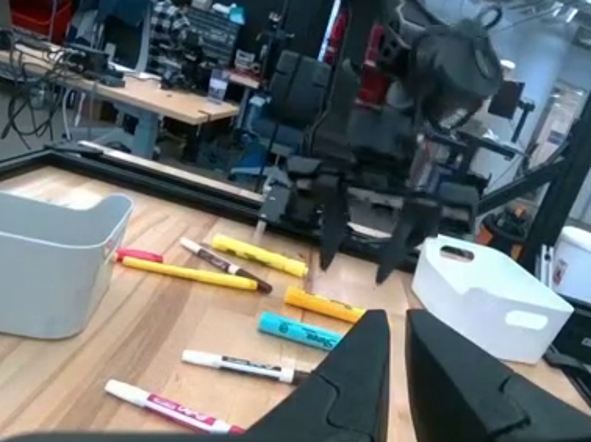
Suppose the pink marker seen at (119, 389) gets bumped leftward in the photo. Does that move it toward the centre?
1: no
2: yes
1

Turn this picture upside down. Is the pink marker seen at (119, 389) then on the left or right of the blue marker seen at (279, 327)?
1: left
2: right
2

